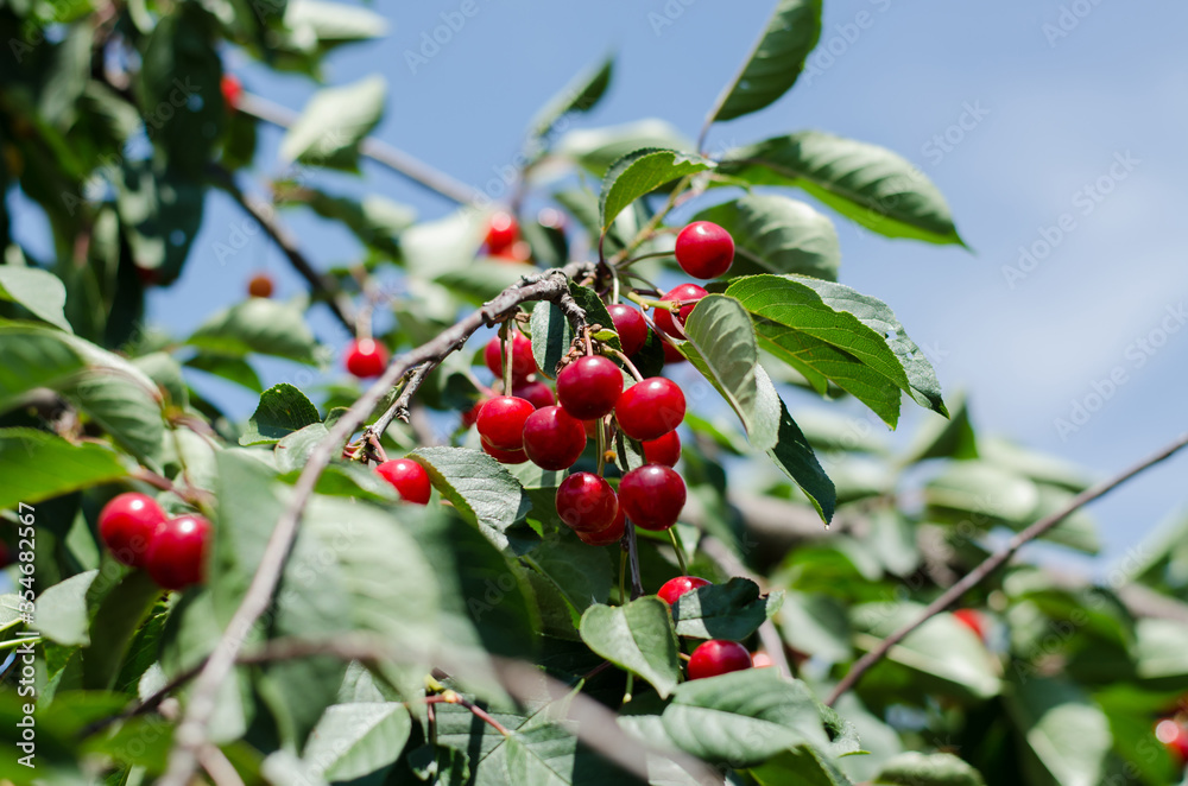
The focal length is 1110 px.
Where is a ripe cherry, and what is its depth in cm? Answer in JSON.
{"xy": [650, 409], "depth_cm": 33.9}
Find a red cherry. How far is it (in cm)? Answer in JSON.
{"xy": [130, 526], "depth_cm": 31.5}
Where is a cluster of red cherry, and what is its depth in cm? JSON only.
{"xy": [156, 539], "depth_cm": 28.6}
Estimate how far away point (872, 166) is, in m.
0.461
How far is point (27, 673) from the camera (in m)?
0.361
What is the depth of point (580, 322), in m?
0.352
